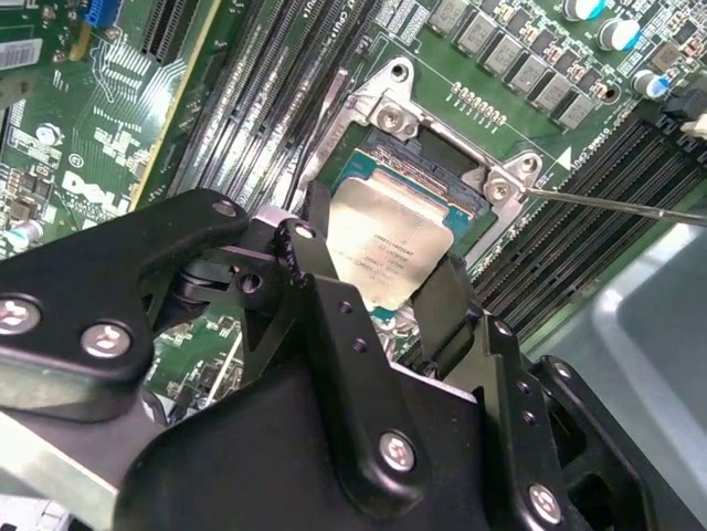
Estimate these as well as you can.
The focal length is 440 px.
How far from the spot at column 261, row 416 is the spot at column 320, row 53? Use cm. 11.5 cm
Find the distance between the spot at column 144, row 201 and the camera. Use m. 0.137 m
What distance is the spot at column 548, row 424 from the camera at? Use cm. 8.7 cm
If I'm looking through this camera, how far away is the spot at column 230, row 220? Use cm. 10.2 cm
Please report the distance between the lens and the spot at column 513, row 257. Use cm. 17.1 cm
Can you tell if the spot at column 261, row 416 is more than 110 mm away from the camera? no
